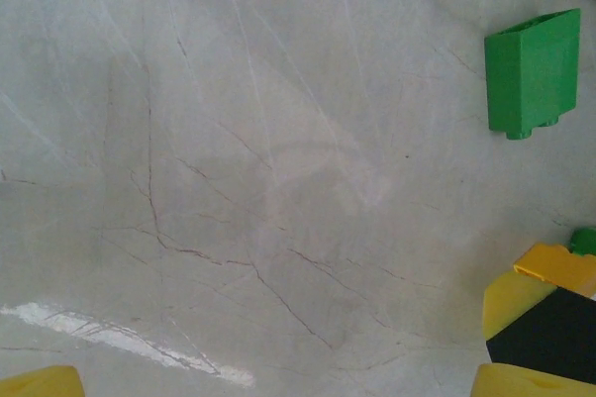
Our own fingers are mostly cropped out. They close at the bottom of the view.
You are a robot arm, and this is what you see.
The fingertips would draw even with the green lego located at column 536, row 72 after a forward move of 9.3 cm.
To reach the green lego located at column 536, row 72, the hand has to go right.
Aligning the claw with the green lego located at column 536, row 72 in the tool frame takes 10.0 cm to the right and 6.5 cm up.
